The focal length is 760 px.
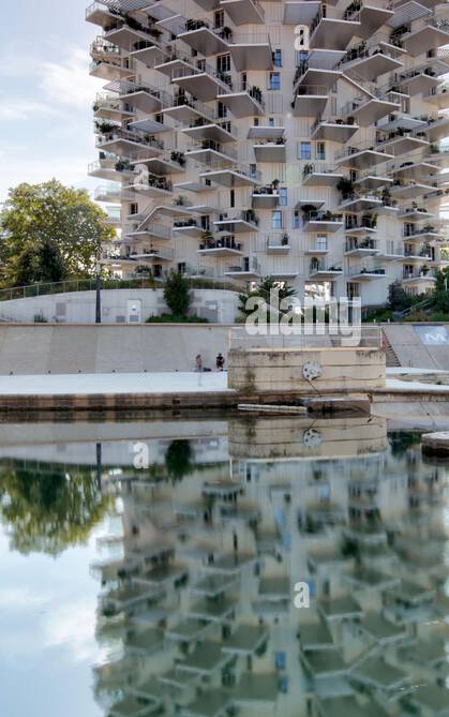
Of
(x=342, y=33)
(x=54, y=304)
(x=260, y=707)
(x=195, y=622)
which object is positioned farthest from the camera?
(x=342, y=33)

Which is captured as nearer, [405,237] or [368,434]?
[368,434]

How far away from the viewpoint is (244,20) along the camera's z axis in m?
49.3

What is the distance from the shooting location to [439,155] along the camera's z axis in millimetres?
52871

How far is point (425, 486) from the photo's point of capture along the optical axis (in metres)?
10.9

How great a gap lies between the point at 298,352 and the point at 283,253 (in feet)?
92.5

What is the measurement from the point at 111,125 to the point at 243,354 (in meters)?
38.0

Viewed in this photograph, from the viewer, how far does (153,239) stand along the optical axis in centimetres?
5241

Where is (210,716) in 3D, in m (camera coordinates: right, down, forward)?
(-0.07, 2.02, 4.32)

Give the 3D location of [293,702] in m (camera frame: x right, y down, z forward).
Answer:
(0.41, 2.02, 4.44)

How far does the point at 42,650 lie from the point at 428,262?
1903 inches

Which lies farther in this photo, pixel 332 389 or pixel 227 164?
pixel 227 164

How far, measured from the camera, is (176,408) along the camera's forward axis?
21.5 m

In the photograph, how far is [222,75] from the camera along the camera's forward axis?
5035 cm

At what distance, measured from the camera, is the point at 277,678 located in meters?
4.79

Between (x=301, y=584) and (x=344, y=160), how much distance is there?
146ft

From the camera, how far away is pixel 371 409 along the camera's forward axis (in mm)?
20428

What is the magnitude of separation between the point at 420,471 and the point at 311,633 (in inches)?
282

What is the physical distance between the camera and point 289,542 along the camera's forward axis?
26.2 ft

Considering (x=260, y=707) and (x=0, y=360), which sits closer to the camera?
(x=260, y=707)

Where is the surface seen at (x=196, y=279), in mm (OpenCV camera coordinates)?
(-1485, -4470, 43705)

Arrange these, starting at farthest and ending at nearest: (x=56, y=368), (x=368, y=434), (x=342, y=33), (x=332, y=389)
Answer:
(x=342, y=33) > (x=56, y=368) > (x=332, y=389) > (x=368, y=434)

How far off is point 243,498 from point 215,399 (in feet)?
36.5
